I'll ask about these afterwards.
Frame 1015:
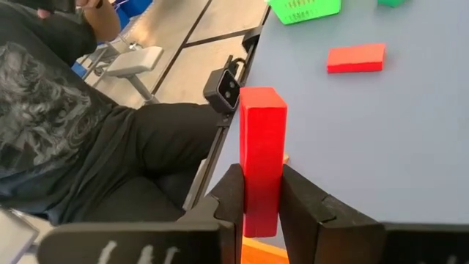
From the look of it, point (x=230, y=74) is 33 centimetres from the camera.
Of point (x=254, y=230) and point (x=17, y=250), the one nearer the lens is point (x=254, y=230).
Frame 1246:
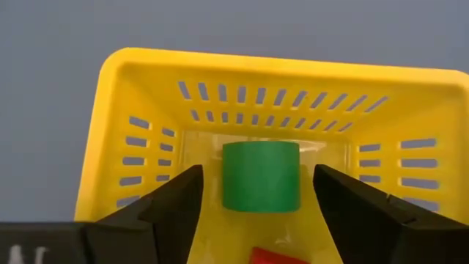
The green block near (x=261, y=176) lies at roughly 10 centimetres from the camera.
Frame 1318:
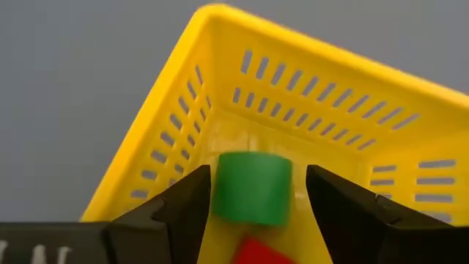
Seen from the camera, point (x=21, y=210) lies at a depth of 10 centimetres.
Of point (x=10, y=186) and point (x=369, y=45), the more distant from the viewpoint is point (x=369, y=45).
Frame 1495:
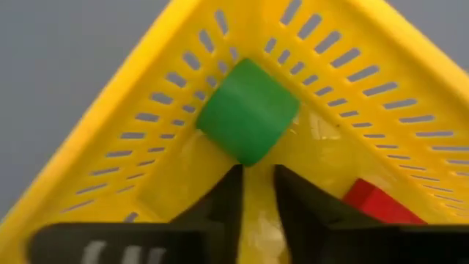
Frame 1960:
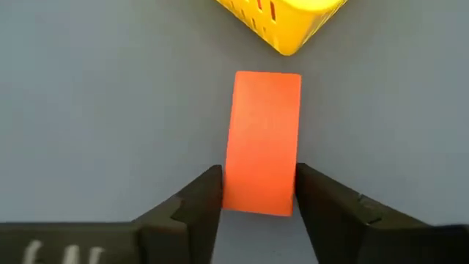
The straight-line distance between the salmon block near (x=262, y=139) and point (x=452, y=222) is 9 centimetres.
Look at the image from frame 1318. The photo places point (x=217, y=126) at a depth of 13 centimetres.
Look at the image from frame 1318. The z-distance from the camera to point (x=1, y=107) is 10 centimetres.
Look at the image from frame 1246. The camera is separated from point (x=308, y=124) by 10 centimetres.
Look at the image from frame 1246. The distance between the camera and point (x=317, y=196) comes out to 10 centimetres.
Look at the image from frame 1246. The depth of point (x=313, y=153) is 12 centimetres.
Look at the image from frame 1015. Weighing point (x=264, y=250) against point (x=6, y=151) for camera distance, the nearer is point (x=264, y=250).
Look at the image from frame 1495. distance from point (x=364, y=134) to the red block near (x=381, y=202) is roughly 3 centimetres
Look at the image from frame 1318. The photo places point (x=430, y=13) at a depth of 14 centimetres.
